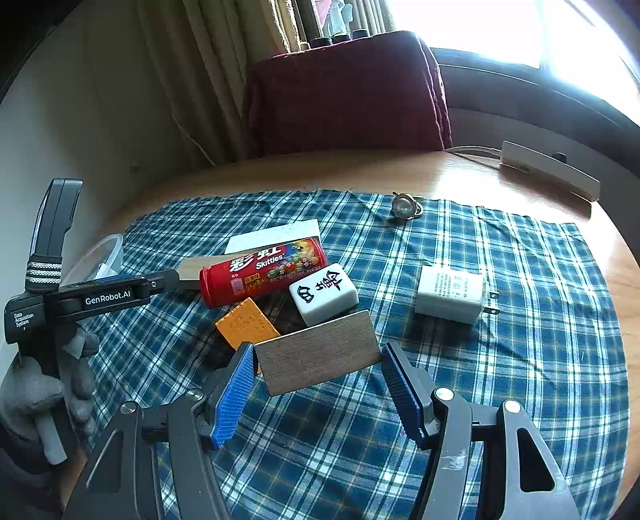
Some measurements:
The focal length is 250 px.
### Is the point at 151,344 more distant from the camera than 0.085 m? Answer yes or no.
yes

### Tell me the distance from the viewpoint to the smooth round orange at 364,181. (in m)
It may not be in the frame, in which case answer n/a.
n/a

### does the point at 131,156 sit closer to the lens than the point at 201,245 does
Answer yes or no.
no

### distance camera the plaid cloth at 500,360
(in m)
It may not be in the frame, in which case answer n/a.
0.117 m

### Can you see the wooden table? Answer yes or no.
yes

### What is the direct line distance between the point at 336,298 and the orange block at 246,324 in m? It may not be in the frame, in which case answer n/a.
0.060 m

